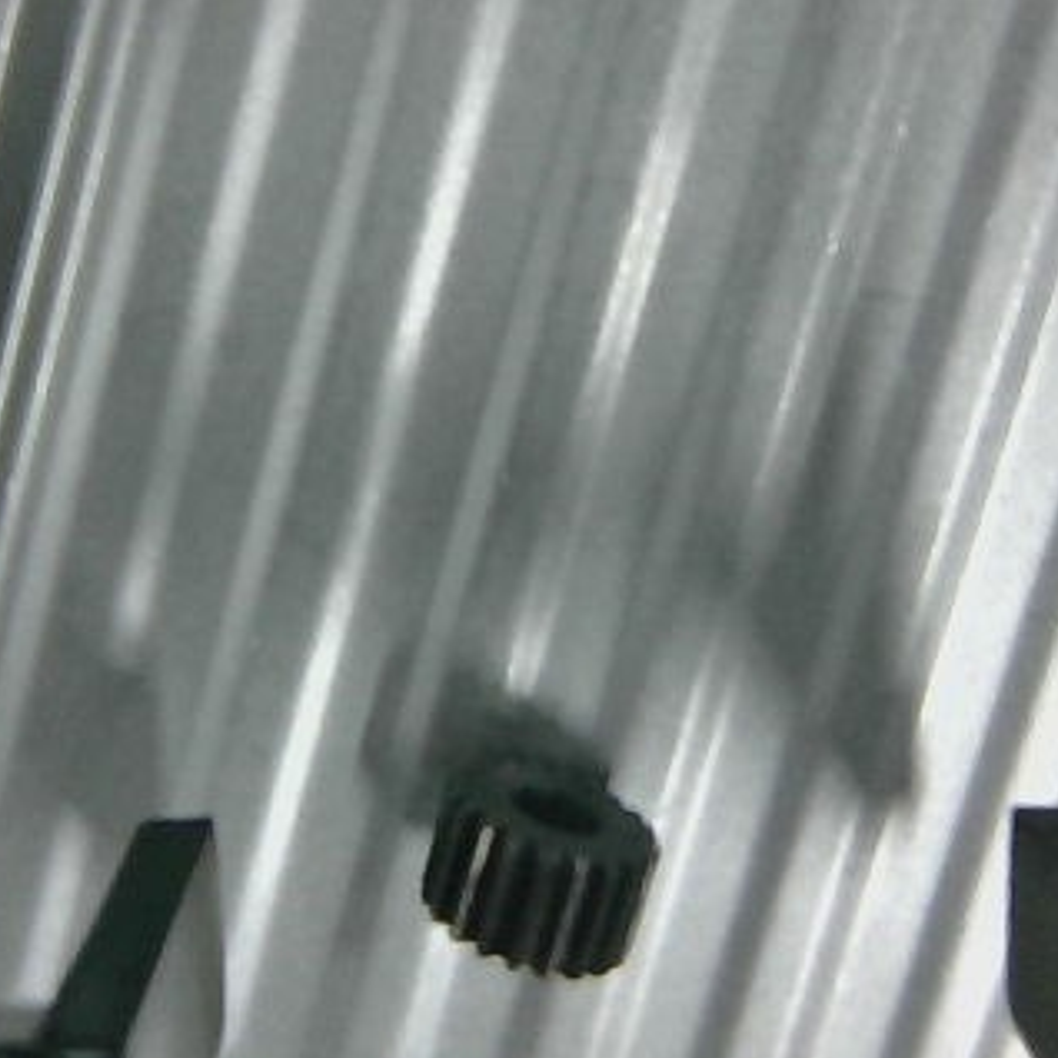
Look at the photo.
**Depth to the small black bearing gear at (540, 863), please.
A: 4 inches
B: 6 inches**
B: 6 inches

